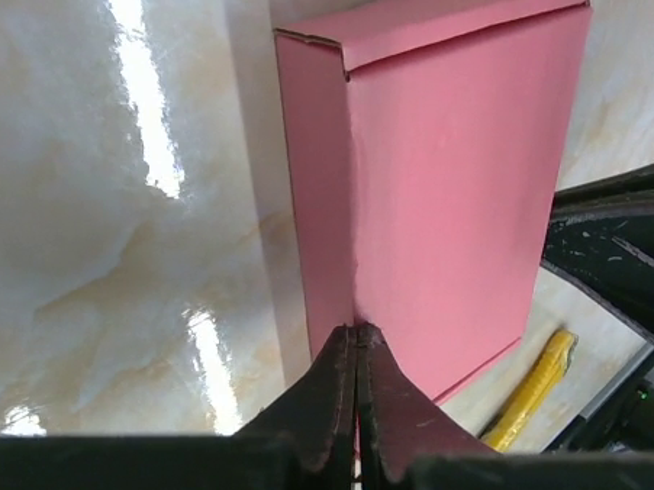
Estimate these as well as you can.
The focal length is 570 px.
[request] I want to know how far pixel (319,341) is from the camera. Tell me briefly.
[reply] Pixel (319,341) is at a depth of 0.166 metres.
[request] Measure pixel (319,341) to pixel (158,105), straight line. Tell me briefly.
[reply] The real-world distance between pixel (319,341) and pixel (158,105) is approximately 0.083 metres.
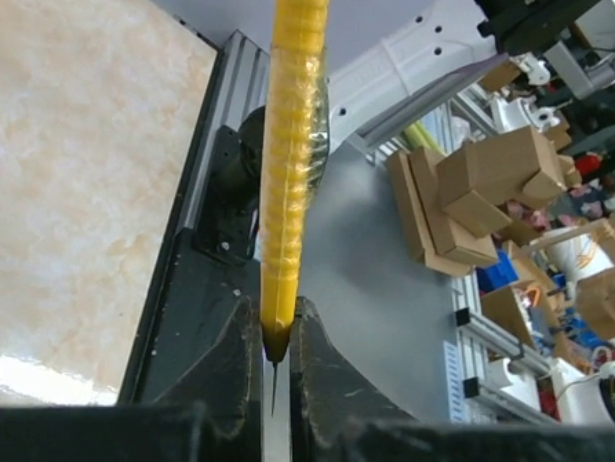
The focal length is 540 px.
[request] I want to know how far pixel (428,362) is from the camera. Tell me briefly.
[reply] Pixel (428,362) is at a depth of 0.796 metres.
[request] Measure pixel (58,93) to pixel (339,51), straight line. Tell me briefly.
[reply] The real-world distance between pixel (58,93) and pixel (339,51) is approximately 0.466 metres.
